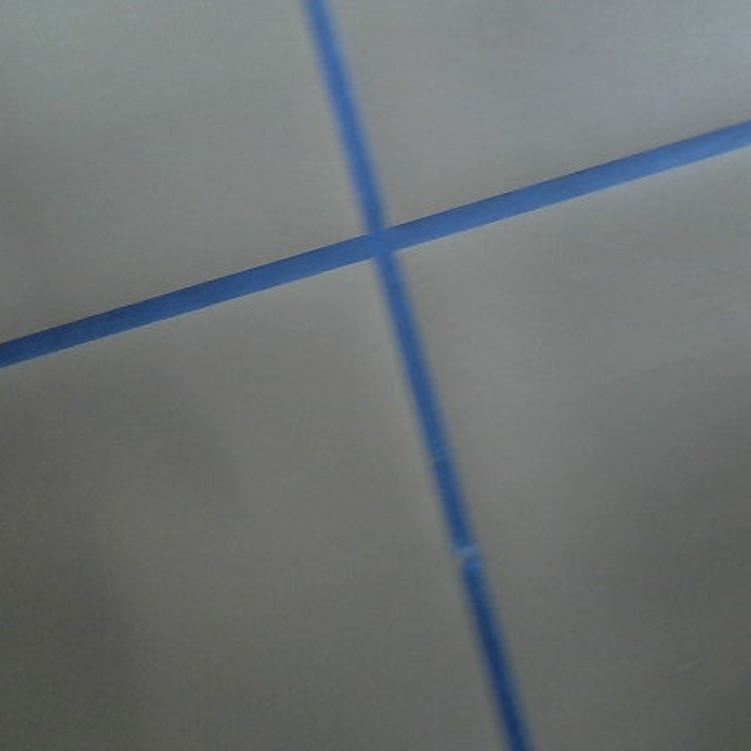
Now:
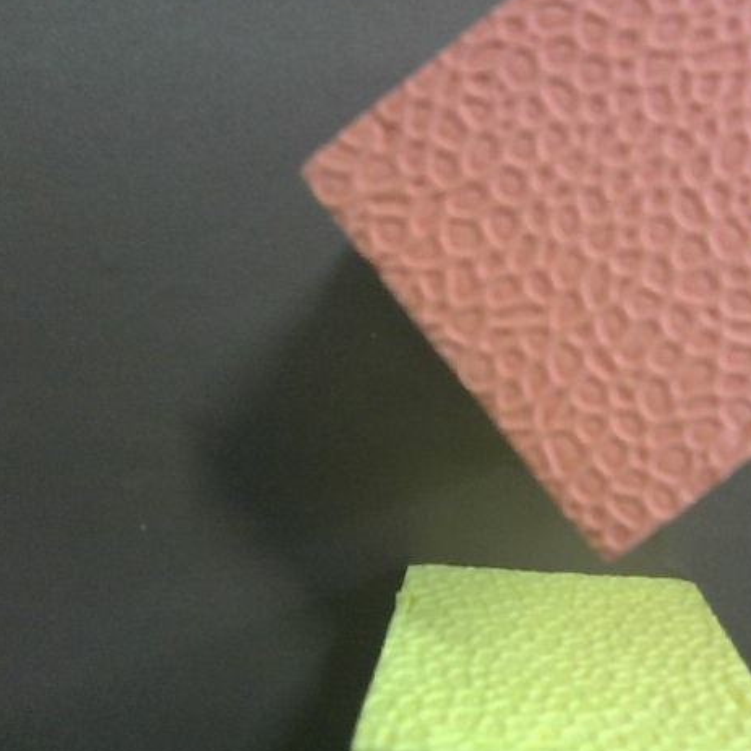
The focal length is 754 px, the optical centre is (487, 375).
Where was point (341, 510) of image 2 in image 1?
out of view
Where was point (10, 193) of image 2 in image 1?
[693, 416]
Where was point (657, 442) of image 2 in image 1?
out of view
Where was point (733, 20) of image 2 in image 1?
out of view
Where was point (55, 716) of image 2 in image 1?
out of view
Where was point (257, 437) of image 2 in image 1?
out of view
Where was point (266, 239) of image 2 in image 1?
out of view
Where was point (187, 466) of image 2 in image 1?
out of view
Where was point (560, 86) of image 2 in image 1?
out of view
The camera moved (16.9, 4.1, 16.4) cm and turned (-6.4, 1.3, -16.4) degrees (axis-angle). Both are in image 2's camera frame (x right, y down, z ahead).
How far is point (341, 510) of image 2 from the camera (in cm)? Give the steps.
Same point in image 1: out of view, so can't triangulate
Depth by eye ≈ 15.7 cm
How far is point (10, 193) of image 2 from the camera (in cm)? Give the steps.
Same point in image 1: (693, 416)
Lens distortion: small
With the camera's turn undone = (693, 416) rotated by (6.4, -1.3, 16.4) degrees = (666, 386)
Shift in x = 666 − 10 = 656 px
Pixels from centre = 666 − 487 = 179 px
Depth = (focal length × move right − pixels from centre × move ahead) / shift = (754 × 16.9 − 179 × 16.4) / 656 = (12742.6 − 2935.6) / 656 = 9807 / 656 = 14.9 cm
